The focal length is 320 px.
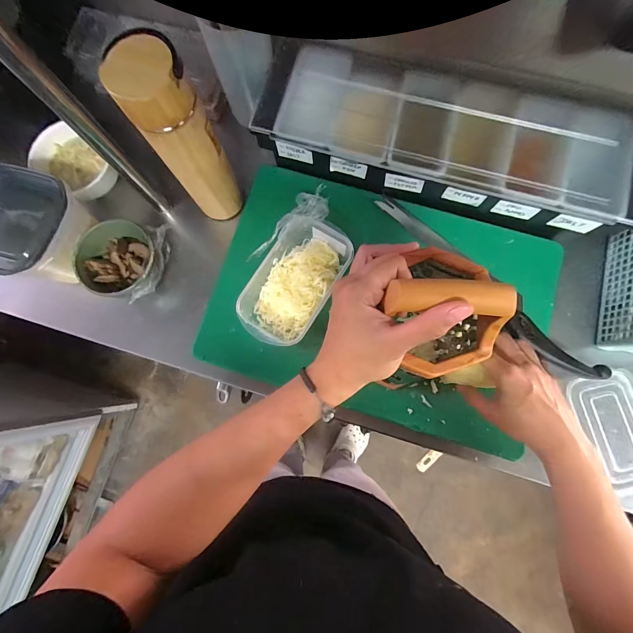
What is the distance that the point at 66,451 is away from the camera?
3.202ft

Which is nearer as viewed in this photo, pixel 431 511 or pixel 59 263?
pixel 59 263

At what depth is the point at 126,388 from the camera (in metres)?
1.468

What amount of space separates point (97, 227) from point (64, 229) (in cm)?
4.4

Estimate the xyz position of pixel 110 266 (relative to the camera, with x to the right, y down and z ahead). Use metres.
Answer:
(-0.286, -0.070, 0.449)

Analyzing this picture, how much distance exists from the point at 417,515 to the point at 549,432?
107.4 centimetres

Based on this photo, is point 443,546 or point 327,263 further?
point 443,546

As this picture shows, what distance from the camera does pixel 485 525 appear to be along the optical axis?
1.215 m

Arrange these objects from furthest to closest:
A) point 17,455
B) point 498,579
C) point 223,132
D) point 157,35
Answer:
point 498,579, point 17,455, point 223,132, point 157,35

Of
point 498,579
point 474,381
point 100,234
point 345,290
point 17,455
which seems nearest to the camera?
point 345,290

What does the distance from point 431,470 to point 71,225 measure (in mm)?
1278

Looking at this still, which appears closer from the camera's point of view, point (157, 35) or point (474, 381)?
point (157, 35)

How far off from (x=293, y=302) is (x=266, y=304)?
1.69 inches

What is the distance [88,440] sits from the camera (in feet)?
3.275

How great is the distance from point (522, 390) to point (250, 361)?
33.1 centimetres

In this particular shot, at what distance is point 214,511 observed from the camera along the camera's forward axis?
0.248 metres

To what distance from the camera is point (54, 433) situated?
936 mm

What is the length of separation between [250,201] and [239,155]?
17.1 centimetres

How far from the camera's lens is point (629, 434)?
42.2 centimetres

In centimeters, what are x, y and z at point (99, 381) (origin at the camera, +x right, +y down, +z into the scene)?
(-97.8, 29.4, 145.4)

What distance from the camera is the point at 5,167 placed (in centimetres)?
41.5

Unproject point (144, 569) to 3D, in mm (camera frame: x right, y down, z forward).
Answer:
(-125, 184, 234)

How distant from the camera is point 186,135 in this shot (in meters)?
0.325
